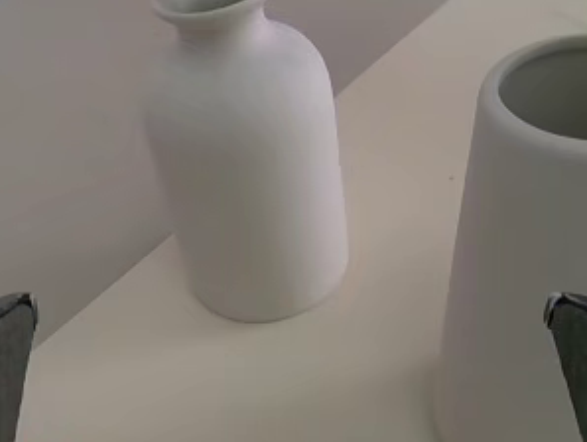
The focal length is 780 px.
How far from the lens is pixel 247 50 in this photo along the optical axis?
277 mm

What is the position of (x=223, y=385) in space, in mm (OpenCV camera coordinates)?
(-29, 69, 317)

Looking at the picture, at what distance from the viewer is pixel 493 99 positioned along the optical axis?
0.198 meters

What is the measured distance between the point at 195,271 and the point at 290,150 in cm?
7.7

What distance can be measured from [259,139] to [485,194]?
10.2 cm

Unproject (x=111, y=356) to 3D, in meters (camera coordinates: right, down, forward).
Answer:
(-0.082, 0.061, 0.340)

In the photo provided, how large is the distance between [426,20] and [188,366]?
313 millimetres

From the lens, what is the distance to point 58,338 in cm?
35.5

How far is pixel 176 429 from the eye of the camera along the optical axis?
11.96 inches

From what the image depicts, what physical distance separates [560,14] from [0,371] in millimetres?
492

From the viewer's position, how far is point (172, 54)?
0.283 m

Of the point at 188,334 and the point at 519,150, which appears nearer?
the point at 519,150

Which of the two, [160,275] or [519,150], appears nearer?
[519,150]

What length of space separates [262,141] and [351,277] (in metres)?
0.096

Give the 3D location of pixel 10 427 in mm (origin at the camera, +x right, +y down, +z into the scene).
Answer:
(-33, 25, 87)

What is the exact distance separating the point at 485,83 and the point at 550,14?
34.1 cm

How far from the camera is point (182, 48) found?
0.915ft

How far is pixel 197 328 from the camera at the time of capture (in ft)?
1.129

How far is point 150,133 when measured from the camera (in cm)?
29.8

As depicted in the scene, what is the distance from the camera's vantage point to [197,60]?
276 millimetres
